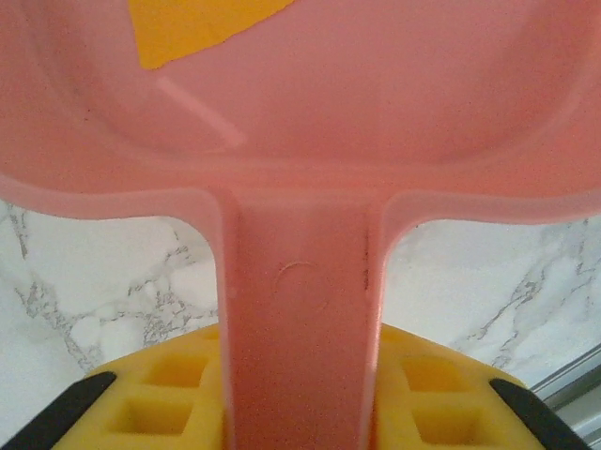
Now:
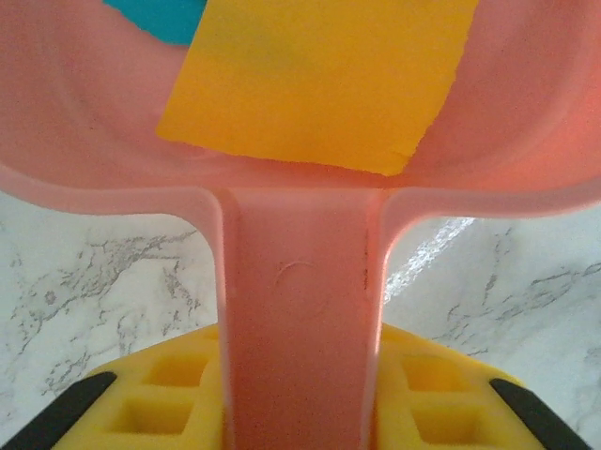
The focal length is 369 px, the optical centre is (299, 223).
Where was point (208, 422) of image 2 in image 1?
on the gripper
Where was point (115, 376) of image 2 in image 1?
on the gripper
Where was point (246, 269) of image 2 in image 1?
moved
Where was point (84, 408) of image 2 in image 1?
on the gripper
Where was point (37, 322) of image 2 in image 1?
out of view
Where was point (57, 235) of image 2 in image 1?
out of view
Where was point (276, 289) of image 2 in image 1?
moved
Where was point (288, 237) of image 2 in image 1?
moved
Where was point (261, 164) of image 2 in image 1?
moved
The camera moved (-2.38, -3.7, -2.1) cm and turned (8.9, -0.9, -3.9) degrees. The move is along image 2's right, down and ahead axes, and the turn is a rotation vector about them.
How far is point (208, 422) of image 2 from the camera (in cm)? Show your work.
In image 1: it moves with the camera, so can't triangulate
Depth ~ 5.4 cm
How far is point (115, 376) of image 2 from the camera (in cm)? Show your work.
In image 1: it moves with the camera, so can't triangulate
Depth ~ 6.2 cm
